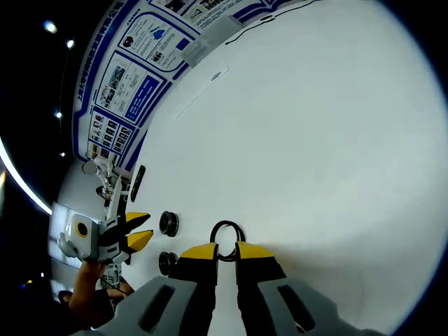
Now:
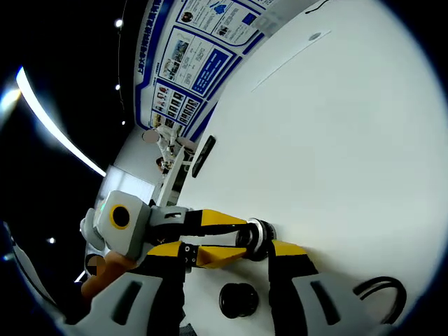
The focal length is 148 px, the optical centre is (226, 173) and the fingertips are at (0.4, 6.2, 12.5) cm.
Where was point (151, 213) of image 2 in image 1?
[98, 227]
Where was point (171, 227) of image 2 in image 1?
[112, 231]
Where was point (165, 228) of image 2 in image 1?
[109, 233]
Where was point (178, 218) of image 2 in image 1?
[114, 222]
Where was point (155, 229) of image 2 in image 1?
[103, 236]
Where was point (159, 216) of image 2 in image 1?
[103, 227]
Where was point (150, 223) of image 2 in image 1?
[99, 233]
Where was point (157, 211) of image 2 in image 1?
[101, 225]
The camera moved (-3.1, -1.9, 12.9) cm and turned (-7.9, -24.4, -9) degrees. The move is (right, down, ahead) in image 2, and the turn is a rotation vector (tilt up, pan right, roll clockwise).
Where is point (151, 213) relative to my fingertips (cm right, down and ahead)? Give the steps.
Same point in image 1: (98, 227)
Lens distortion: too large to triangulate
Depth: about 17.2 cm
Right of the camera: about -9.9 cm
Down from the camera: about 5.3 cm
From the fingertips = (right, down, depth) - fingertips = (-9.9, 5.3, 17.2) - (0.4, 6.2, 12.5) = (-10.3, -0.9, 4.7) cm
Would the fingertips close on that exact spot? no
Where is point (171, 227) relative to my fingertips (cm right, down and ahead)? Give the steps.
Same point in image 1: (112, 231)
Lens distortion: too large to triangulate
Depth: about 15.6 cm
Right of the camera: about -6.5 cm
Down from the camera: about 6.4 cm
From the fingertips = (right, down, depth) - fingertips = (-6.5, 6.4, 15.6) - (0.4, 6.2, 12.5) = (-6.9, 0.2, 3.1) cm
Would the fingertips close on that exact spot? no
